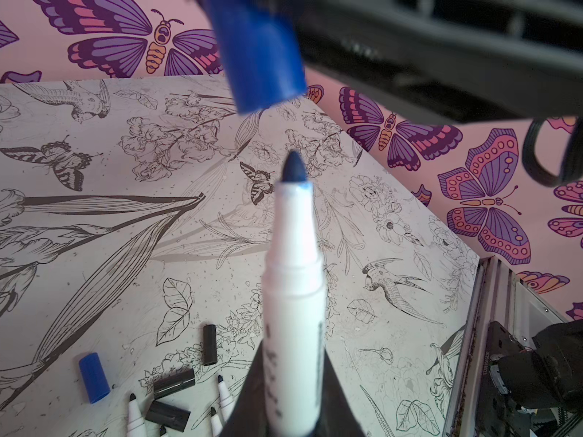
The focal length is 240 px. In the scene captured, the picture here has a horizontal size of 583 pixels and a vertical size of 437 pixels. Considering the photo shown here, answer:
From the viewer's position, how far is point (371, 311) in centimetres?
37.2

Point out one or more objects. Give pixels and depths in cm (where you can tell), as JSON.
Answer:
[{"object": "slim pen", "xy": [292, 288]}, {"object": "loose blue cap", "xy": [94, 376], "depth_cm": 20.7}]

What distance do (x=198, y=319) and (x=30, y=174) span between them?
25.3cm

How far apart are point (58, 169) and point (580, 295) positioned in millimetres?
966

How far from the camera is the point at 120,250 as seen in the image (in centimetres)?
27.8

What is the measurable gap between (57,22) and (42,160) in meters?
0.203

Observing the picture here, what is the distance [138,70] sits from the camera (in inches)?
18.21

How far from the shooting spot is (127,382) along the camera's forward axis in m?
0.222

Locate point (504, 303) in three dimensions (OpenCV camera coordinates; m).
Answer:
(0.442, 0.165, 0.515)

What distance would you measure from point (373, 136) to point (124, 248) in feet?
2.064

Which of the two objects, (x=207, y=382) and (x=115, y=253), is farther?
(x=115, y=253)

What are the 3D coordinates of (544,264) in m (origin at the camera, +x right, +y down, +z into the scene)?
(0.567, 0.095, 0.553)

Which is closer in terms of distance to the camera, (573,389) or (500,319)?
(573,389)

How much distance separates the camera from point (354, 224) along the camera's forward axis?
18.45 inches

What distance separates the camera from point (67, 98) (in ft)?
1.198

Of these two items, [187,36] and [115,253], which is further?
[187,36]

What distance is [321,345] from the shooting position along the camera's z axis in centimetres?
5.6

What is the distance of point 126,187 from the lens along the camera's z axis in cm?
32.4
